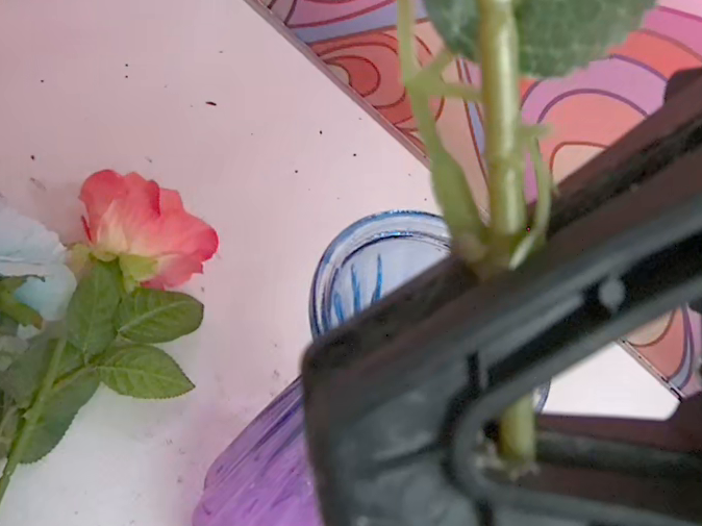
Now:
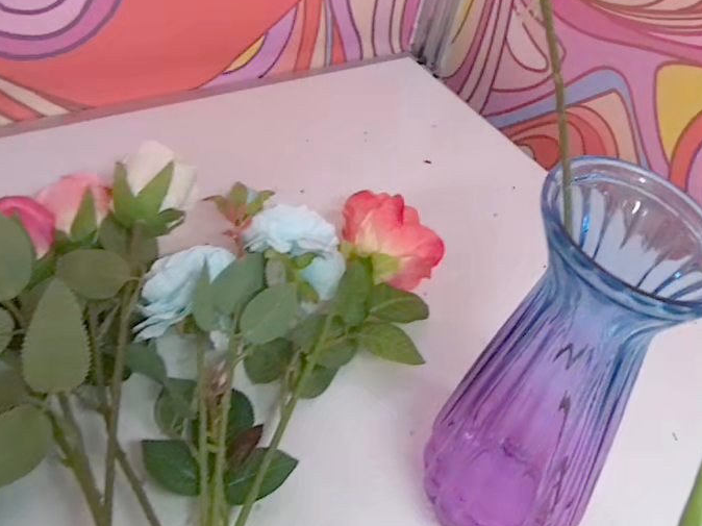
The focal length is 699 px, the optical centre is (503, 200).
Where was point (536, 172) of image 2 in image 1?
[350, 110]
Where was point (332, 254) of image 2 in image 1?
[54, 272]
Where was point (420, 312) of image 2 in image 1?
[189, 322]
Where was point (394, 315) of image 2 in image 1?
[152, 332]
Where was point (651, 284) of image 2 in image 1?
hidden
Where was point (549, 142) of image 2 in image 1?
[367, 66]
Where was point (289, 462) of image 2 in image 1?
out of view
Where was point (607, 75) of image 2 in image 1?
out of view
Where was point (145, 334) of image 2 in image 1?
out of view
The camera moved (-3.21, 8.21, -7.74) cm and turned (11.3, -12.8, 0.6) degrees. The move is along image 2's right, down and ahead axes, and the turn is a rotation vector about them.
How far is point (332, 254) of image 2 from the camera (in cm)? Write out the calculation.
In image 1: (54, 272)
Lens distortion: small
Without the rotation = (54, 272) rotated by (-11.3, 12.8, -0.6) degrees = (239, 404)
Parallax in y = 404 - 254 = 150 px
Pixels from centre = 404 - 200 = 204 px
Depth = (focal length * move down - pixels from centre * move ahead) / parallax = (699 * 8.21 - 204 * (-7.74)) / 150 = (5738.79 - (-1578.96)) / 150 = 7317.75 / 150 = 48.8 cm
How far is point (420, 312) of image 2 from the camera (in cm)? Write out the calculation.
In image 1: (189, 322)
Lens distortion: small, but non-square pixels can throw off triangulation
Depth by eye: about 52.1 cm
